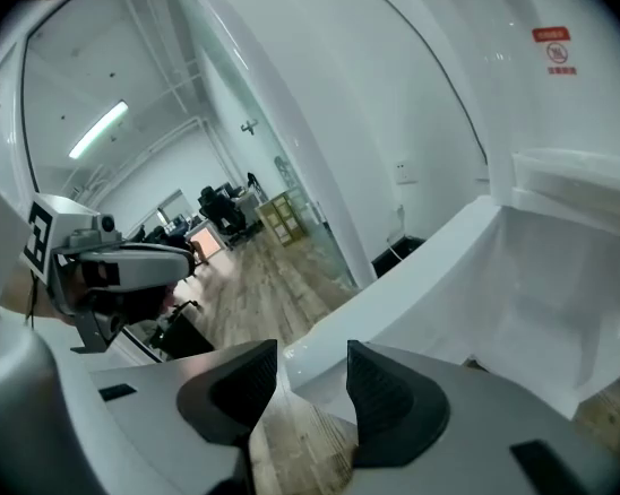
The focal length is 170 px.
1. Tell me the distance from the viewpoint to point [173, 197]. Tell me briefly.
3.22 m.
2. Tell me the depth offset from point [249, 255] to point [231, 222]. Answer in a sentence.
Point [231, 222] is 0.93 m farther back.
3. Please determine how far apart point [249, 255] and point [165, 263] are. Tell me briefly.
Somewhere around 2.07 m.
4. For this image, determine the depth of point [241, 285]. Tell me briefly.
Somewhere near 1.43 m.
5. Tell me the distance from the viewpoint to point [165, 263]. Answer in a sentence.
I'd say 0.12 m.
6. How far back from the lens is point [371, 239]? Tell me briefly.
0.65 m, roughly.
